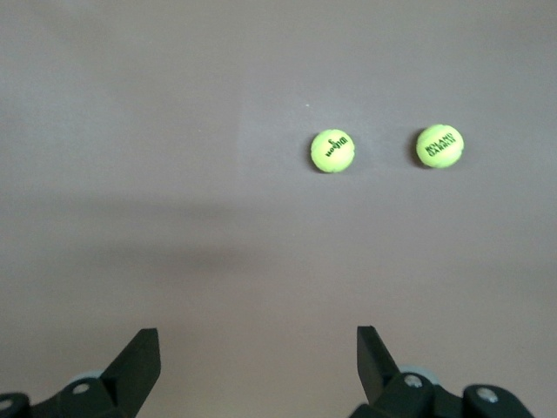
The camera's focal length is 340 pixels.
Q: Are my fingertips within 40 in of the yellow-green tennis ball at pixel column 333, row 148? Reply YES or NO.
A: YES
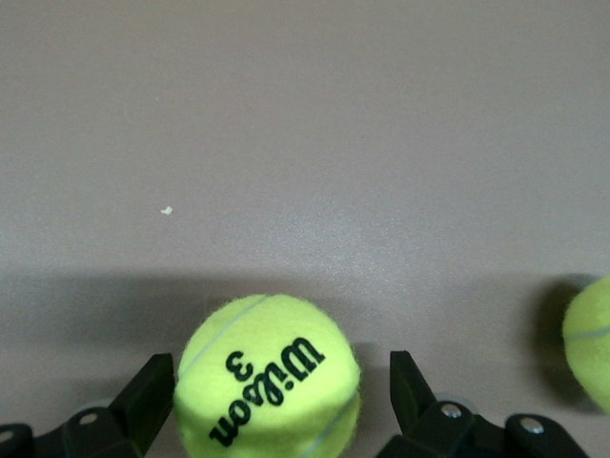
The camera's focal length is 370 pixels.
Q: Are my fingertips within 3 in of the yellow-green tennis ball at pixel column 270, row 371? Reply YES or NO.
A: YES
